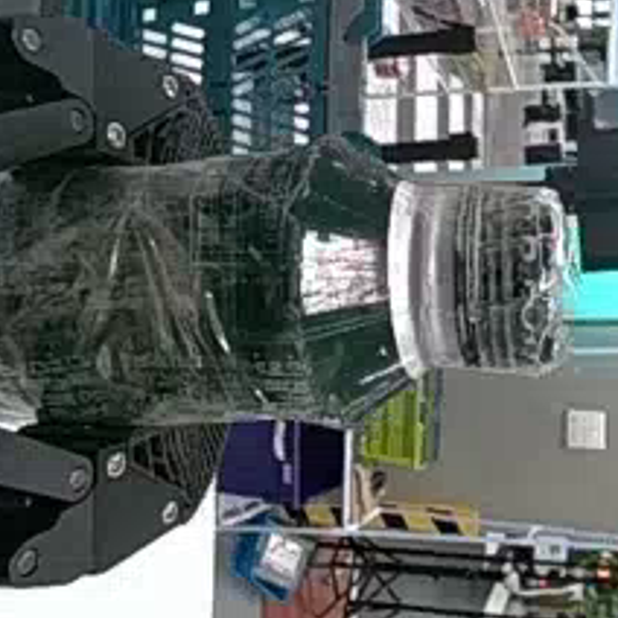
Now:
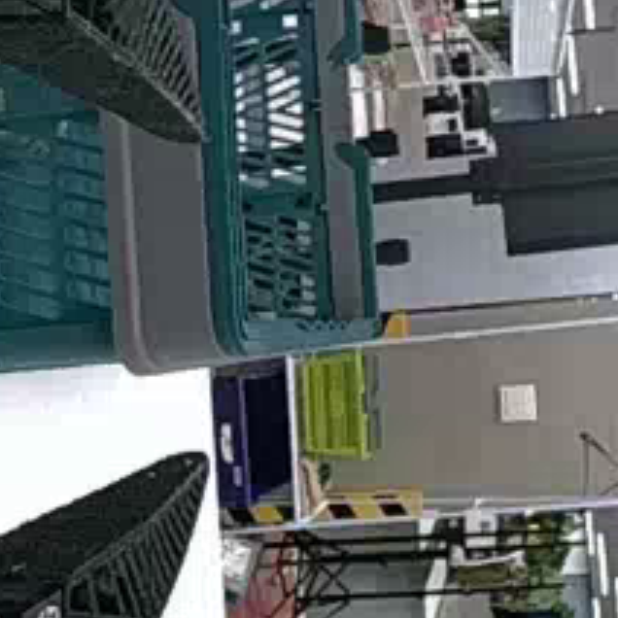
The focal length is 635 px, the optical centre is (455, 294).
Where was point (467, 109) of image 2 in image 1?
[571, 120]
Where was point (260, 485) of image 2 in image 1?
[310, 485]
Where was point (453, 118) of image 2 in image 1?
[554, 127]
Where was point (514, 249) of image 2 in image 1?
[591, 264]
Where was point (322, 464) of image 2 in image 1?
[375, 472]
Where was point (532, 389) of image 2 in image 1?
[602, 416]
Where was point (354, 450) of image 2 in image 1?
[408, 460]
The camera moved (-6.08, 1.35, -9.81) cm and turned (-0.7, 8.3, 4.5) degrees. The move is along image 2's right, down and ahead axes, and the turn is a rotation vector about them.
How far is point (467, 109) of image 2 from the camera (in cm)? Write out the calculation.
Same point in image 1: (571, 120)
Lens distortion: small
Corrected for the turn = (571, 120) rotated by (0.7, -8.3, -4.5) degrees = (464, 109)
Parallax in x = 464 - 467 = -3 px, too small to triangulate
Estimated depth ≈ 822.1 cm
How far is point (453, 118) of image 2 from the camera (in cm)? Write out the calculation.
Same point in image 1: (554, 127)
Lens distortion: small
Corrected for the turn = (554, 127) rotated by (0.7, -8.3, -4.5) degrees = (448, 117)
Parallax in x = 448 - 453 = -5 px, too small to triangulate
Estimated depth ≈ 827.0 cm
